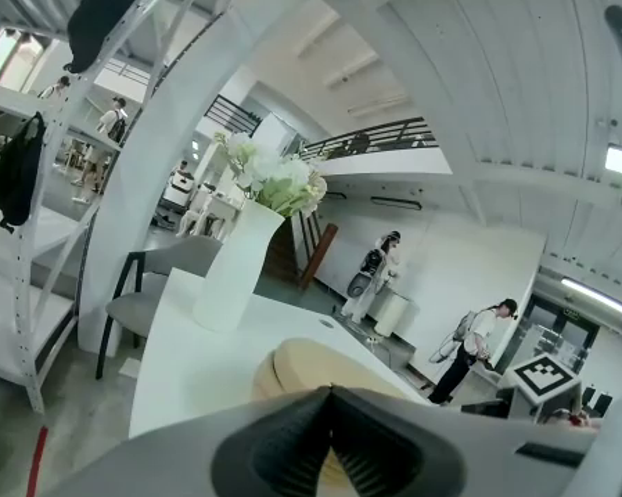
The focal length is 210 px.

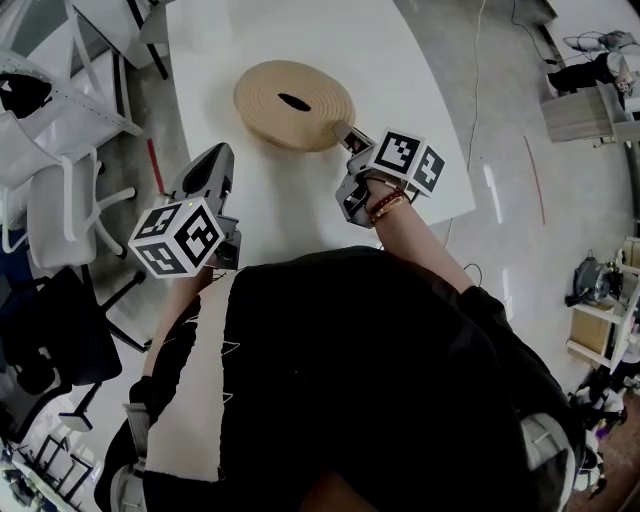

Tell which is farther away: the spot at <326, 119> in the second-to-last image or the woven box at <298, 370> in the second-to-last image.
spot at <326, 119> in the second-to-last image
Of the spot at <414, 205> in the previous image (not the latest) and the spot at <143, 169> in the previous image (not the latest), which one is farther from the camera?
spot at <414, 205> in the previous image (not the latest)
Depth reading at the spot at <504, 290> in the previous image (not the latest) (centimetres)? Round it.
219
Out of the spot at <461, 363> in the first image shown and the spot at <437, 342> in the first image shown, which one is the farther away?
spot at <437, 342> in the first image shown
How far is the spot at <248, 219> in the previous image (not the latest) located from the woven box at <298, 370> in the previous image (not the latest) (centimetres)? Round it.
25
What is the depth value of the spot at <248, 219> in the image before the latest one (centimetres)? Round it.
35
